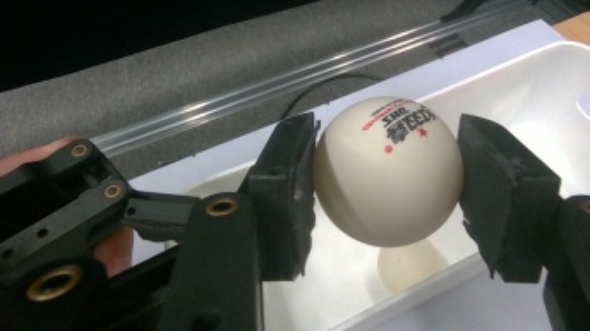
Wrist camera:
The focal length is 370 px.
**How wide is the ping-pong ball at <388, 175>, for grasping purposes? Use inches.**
The real-world width of the ping-pong ball at <388, 175> is close to 1.4in.

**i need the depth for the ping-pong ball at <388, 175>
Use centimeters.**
The ping-pong ball at <388, 175> appears at a camera distance of 8.3cm.

